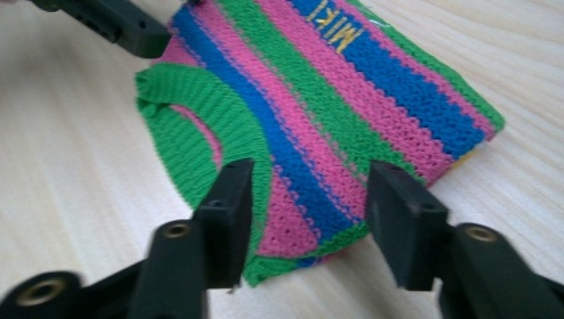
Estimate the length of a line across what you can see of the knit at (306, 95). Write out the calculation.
Physical span ≈ 13.1 cm
Edges: (180, 193), (393, 29)
Span in the image = √((393 − 180)² + (193 − 29)²) = 269 px
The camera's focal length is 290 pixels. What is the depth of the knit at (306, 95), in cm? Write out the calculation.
Depth = focal length × physical span / span in the image = 290 × 13.1 / 269 = 14.1 cm
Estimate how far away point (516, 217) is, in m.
0.117
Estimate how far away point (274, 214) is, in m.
0.123
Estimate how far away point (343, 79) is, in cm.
13.1
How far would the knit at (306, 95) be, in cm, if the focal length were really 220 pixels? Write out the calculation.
Depth = focal length × physical span / span in the image = 220 × 13.1 / 269 = 10.7 cm
